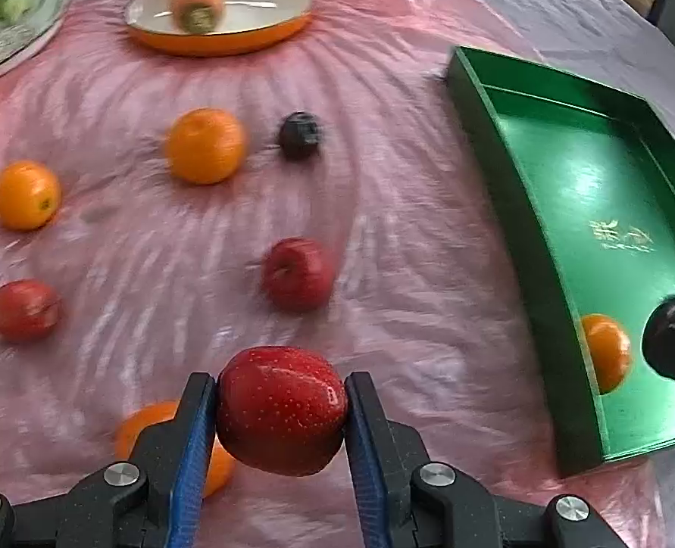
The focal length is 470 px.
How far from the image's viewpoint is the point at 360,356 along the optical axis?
200 millimetres

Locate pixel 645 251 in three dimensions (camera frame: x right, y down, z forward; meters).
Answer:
(0.221, -0.015, 0.280)

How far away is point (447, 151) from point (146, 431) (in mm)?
247

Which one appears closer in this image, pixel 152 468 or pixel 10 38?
pixel 152 468

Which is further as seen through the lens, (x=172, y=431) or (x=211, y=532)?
(x=211, y=532)

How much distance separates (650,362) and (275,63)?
305 millimetres

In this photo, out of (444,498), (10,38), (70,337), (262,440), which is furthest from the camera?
(10,38)

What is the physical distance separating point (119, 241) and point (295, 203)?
9.5 centimetres

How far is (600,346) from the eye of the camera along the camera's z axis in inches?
7.59

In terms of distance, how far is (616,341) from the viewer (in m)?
0.194

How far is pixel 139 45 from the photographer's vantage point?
33.5 centimetres

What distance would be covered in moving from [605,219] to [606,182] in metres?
0.044

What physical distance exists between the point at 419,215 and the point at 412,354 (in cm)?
8.1

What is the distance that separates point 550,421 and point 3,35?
56.2cm

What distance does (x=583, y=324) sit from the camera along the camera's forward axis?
0.201 metres

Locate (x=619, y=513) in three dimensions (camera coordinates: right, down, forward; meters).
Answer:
(0.140, 0.113, 0.172)

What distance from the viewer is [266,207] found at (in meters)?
0.242

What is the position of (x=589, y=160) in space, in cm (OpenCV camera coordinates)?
(20.3, -8.8, 32.4)

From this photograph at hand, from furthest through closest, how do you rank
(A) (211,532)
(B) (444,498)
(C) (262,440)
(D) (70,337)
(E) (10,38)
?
(E) (10,38), (D) (70,337), (A) (211,532), (C) (262,440), (B) (444,498)

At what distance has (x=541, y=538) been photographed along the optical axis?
0.067m

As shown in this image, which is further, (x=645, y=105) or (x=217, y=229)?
(x=645, y=105)

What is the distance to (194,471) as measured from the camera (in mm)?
84

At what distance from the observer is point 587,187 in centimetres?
30.2
